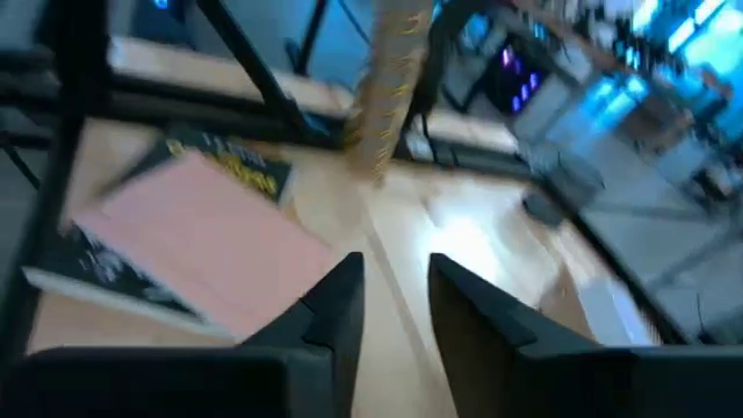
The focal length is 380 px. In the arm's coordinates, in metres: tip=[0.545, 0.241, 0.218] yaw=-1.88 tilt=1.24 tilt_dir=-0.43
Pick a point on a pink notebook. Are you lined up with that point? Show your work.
Pink notebook: at (197, 230)
Where the gripper would land if lowered vertically: below the image
Gap right in the image: about -0.099 m
Gap up in the image: about 0.155 m
Image right, in the arm's axes = (cos(yaw), sin(yaw)) = (cos(-1.88), sin(-1.88)) = (-0.304, -0.953)
Image up, in the arm's axes = (-sin(yaw), cos(yaw)) = (0.953, -0.304)
Move = gap right * image right + gap up * image up = -0.099 * (-0.304, -0.953) + 0.155 * (0.953, -0.304) = (0.178, 0.047) m
Target = tip + move = (0.545, 0.241) + (0.178, 0.047) = (0.723, 0.288) m
Length of the move = sqrt(0.178^2 + 0.047^2) = 0.184 m
Lined up (within 0.02 m)? 0.184 >= 0.02, so no
